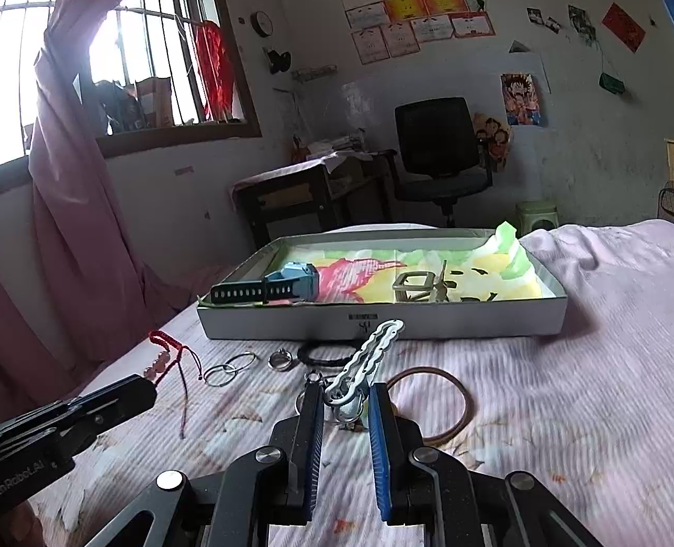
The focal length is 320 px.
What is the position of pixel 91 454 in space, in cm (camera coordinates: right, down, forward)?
(-18.0, 12.3, 15.4)

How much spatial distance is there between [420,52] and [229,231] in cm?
171.5

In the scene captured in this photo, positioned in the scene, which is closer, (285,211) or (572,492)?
(572,492)

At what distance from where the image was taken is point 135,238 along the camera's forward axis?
0.782 m

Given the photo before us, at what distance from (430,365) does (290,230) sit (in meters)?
1.341

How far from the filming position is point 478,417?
16.1 cm

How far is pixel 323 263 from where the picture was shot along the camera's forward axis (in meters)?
0.461

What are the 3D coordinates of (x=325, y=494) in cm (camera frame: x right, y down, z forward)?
(-0.6, 10.6, 12.9)

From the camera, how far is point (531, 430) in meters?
0.139

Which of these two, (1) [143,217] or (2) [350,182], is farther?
(2) [350,182]

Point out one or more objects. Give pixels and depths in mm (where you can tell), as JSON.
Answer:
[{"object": "light blue watch", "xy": [285, 283], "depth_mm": 301}, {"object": "shallow white cardboard box", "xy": [461, 321], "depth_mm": 241}, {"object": "pink striped bedspread", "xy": [601, 377], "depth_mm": 168}, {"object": "brown hoop bracelet", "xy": [443, 403]}, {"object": "dark desk", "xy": [301, 200], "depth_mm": 1157}, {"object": "black hair tie", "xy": [323, 353]}]

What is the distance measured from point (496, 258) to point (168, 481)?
42.8cm

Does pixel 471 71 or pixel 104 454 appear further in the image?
pixel 471 71

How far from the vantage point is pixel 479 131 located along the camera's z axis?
181.0cm

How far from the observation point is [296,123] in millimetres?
1807

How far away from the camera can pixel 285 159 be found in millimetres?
1632

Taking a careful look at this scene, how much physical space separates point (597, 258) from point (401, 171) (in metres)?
1.678

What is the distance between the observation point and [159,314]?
73.9 cm
